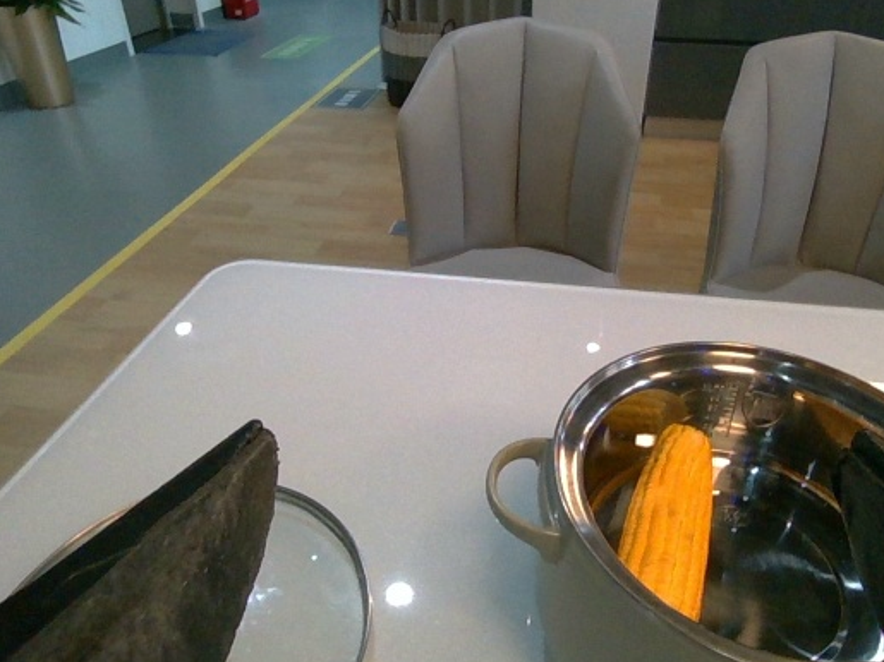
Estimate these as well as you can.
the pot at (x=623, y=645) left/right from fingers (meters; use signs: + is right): 0.057
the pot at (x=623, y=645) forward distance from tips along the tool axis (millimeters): 128
